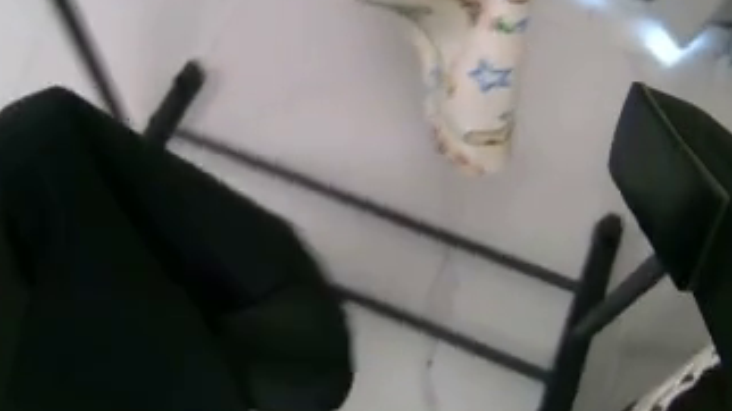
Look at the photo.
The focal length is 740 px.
<question>how far apart the spot at pixel (x=392, y=51) and the spot at pixel (x=142, y=66)
Give it in cm. Digits only.</question>
<answer>46</answer>
<question>Quick one: the spot at pixel (x=392, y=51) nearer the lens than the spot at pixel (x=410, y=387)? (Y/N)</question>
<answer>N</answer>
<question>Compute the depth of the spot at pixel (x=719, y=101) in camera coordinates. Give it in cm. Digits only.</question>
<answer>130</answer>
<question>I want to know how far the spot at pixel (x=246, y=17) is from the camera. Give it in cm. Digits only.</question>
<answer>135</answer>
<question>Work out how far the spot at pixel (x=730, y=1) is from the camera's viewpoint. Give it in cm. Digits only.</question>
<answer>122</answer>
